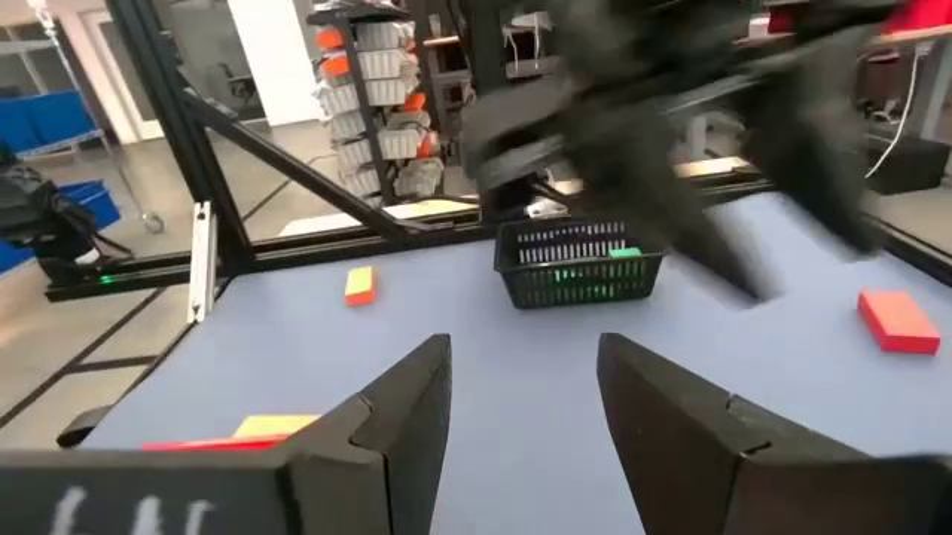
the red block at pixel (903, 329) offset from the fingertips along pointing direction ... 200 millimeters
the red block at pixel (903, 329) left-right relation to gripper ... right
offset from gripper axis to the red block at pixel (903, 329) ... 285 millimeters right, then 99 millimeters down
